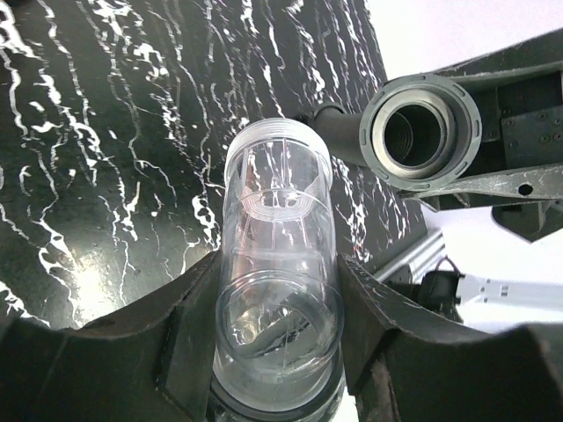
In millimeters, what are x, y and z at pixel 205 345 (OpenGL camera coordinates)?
(-23, -39, -101)

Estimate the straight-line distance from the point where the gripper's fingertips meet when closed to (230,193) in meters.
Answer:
0.036

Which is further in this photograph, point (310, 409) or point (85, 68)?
point (85, 68)

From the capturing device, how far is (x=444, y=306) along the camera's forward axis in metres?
0.550

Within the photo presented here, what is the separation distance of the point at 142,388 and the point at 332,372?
0.074 m

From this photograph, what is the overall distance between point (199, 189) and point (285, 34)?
32.7 centimetres

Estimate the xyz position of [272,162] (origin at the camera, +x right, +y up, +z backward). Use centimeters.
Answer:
(-0.5, 2.3, -15.3)

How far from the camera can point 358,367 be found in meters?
0.092

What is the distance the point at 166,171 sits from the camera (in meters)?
0.404

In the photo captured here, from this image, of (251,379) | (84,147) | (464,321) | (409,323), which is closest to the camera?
(409,323)

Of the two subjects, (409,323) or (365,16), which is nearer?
(409,323)

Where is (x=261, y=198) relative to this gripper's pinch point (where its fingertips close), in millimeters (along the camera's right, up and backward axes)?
(-7, 26, 11)

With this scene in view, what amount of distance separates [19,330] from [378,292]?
84 millimetres

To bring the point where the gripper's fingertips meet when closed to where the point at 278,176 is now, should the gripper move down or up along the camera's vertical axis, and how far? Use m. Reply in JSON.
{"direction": "up", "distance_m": 0.035}

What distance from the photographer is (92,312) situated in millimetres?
334

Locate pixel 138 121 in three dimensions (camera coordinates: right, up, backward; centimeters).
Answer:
(-16.4, 10.5, -38.8)

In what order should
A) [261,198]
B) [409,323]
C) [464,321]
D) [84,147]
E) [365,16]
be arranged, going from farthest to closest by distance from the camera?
[365,16] → [464,321] → [84,147] → [261,198] → [409,323]

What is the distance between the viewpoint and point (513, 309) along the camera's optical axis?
49.5cm

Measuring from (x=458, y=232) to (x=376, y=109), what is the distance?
759mm

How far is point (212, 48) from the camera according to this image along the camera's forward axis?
470 millimetres

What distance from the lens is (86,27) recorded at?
0.362 m

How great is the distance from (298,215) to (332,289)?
0.031 meters

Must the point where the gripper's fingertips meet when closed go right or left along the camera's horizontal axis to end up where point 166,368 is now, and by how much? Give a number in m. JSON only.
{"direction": "left", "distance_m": 0.021}

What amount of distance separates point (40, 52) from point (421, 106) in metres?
0.356

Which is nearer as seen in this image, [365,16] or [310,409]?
[310,409]

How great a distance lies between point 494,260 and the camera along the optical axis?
2.648 ft

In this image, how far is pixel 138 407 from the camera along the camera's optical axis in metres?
0.062
